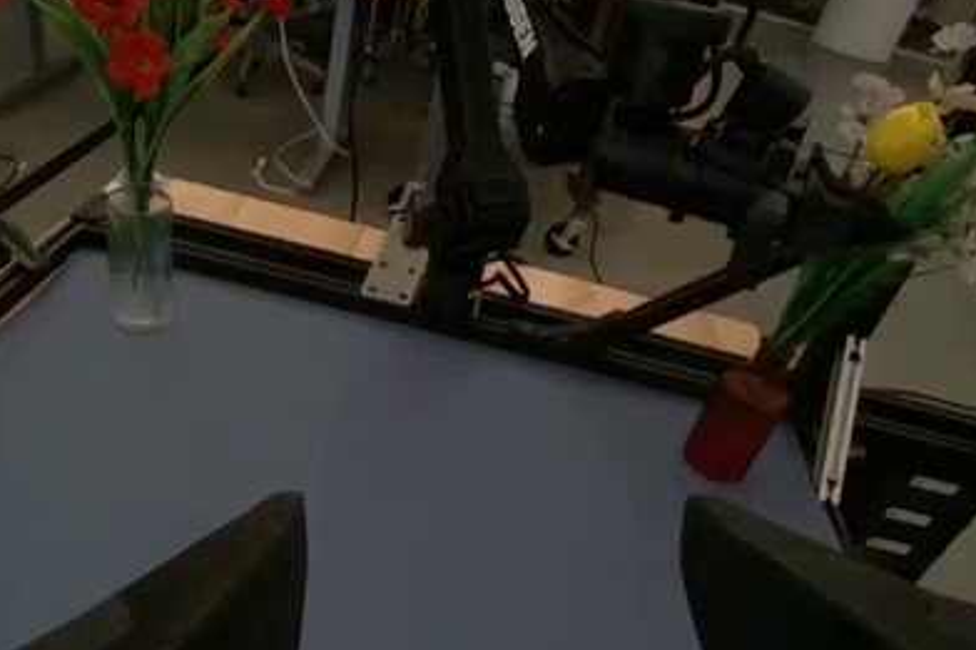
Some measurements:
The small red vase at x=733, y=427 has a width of 5.5 centimetres.
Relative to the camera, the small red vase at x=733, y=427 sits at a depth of 66.6 centimetres.
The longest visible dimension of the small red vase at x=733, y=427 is 11.9 centimetres.
